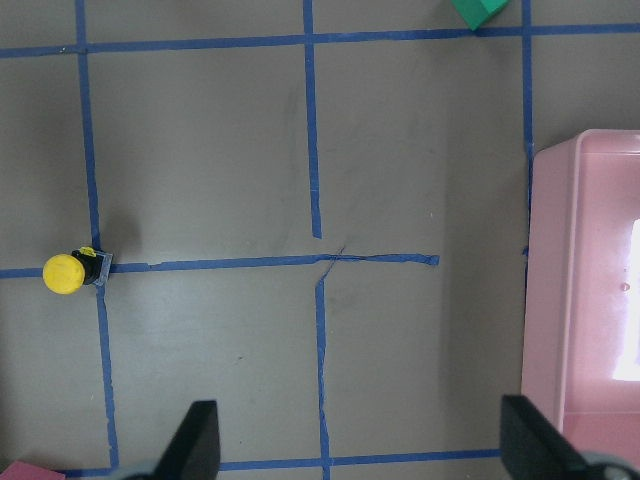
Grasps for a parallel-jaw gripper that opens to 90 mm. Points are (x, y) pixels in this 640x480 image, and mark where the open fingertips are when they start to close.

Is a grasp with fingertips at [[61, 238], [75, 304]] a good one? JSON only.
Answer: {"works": true}

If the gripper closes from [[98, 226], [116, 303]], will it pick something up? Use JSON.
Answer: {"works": false, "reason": "slips"}

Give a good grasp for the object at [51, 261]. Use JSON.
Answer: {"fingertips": [[69, 242], [87, 298]]}

